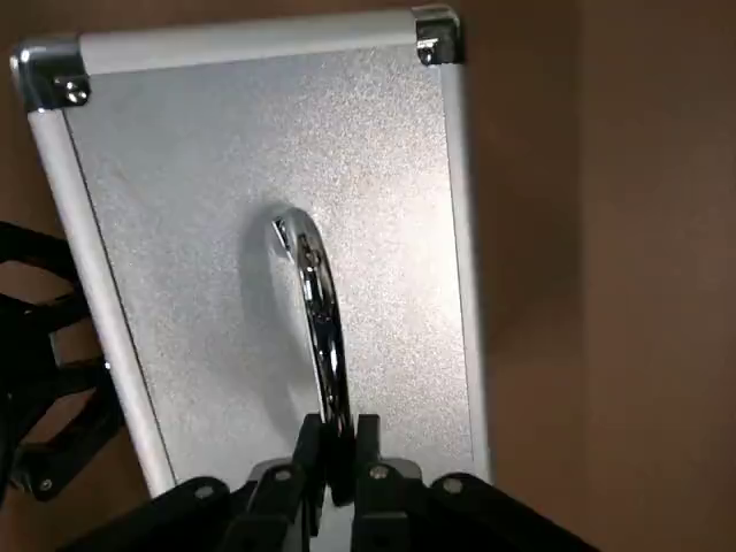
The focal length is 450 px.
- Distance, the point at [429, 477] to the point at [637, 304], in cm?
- 22.9 cm
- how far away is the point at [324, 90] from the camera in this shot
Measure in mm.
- 165 mm
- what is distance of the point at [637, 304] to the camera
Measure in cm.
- 34.3 cm
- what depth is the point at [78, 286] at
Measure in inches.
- 10.2 in
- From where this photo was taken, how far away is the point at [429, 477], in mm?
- 223 mm
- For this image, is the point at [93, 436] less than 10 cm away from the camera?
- No
